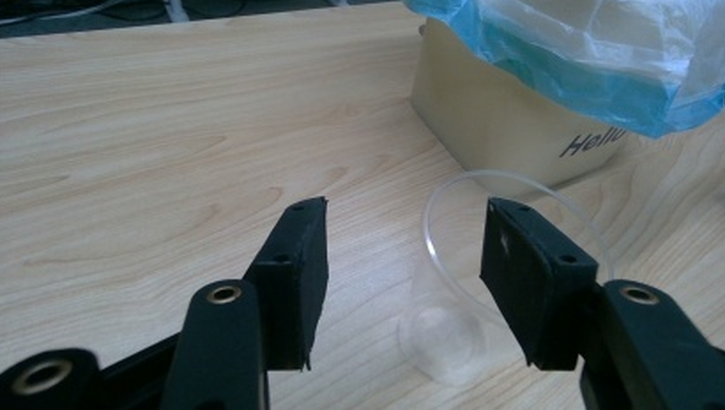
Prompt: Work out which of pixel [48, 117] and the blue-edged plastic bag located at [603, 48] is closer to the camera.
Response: the blue-edged plastic bag located at [603, 48]

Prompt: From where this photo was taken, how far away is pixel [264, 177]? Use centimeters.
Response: I'd say 26.3 centimeters.

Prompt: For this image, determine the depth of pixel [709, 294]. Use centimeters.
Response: Around 25.5 centimeters.

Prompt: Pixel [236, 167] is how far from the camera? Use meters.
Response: The depth is 0.265 meters.

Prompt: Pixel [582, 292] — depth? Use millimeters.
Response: Pixel [582, 292] sits about 71 millimeters away.

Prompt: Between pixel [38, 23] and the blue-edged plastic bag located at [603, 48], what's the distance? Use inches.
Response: Somewhere around 75.8 inches.

